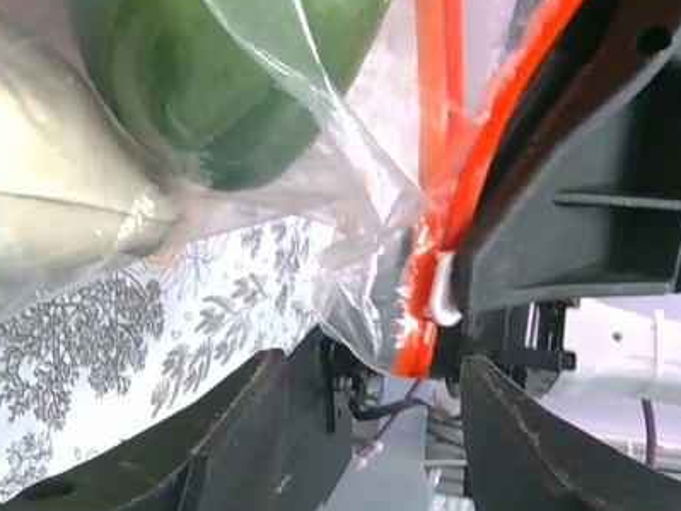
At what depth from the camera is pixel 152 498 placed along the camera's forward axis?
0.069 m

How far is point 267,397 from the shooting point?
124 millimetres

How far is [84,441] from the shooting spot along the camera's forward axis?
8.64 inches

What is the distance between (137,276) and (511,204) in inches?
5.93

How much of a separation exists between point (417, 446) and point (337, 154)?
2.266ft

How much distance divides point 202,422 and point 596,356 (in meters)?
0.399

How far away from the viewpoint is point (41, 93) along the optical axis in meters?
0.096

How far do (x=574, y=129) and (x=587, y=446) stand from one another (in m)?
0.083

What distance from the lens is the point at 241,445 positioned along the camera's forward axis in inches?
3.94

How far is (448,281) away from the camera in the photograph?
13.6 centimetres

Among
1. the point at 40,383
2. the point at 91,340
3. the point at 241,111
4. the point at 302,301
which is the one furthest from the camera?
the point at 302,301

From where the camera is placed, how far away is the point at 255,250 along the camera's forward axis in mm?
334

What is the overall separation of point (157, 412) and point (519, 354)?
0.877 ft

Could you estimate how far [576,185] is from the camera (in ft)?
0.516

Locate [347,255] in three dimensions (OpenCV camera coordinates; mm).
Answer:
(1, 0, 126)

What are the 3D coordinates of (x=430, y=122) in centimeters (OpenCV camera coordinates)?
(1.6, -2.3, 11.9)

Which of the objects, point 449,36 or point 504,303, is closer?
point 449,36

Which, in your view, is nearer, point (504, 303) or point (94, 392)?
point (504, 303)

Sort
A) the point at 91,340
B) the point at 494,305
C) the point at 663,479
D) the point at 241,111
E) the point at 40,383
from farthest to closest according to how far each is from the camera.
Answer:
the point at 91,340
the point at 40,383
the point at 494,305
the point at 241,111
the point at 663,479

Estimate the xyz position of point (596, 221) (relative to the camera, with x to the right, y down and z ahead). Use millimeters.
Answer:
(66, -9, 169)

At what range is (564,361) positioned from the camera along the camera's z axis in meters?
0.439

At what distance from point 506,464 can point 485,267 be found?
0.171 ft

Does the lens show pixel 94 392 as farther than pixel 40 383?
Yes
